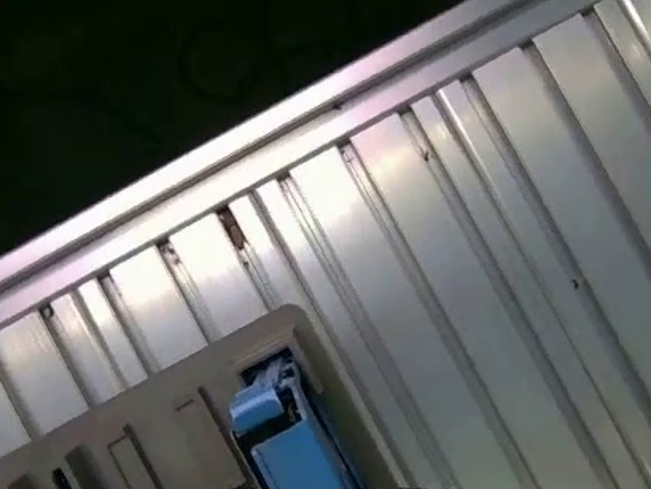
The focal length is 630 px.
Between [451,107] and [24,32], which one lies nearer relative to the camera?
[451,107]

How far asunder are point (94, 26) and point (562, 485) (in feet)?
3.824

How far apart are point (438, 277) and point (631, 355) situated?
11.8cm

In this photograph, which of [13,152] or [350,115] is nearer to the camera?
[350,115]

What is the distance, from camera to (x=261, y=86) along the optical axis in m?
1.202

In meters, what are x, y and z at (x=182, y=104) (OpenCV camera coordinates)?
(-0.273, -0.266, 1.197)

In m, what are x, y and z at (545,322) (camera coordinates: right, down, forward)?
(0.125, 0.045, 0.366)

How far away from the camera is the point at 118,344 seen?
0.359m

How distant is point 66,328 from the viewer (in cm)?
36.0

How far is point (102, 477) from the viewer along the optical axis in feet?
1.127

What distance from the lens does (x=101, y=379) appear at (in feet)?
1.173

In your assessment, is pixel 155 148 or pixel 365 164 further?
pixel 155 148

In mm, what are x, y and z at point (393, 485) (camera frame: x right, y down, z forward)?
(38, 133, 346)

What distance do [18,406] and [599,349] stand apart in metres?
0.339

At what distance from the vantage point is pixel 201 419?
0.341 metres

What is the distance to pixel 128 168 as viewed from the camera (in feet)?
3.899

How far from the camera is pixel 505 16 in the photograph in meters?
0.379

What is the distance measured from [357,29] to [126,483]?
104.4 cm

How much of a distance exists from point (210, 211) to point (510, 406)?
20.5cm

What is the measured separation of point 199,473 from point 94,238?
0.149 meters

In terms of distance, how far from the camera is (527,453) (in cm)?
36.0
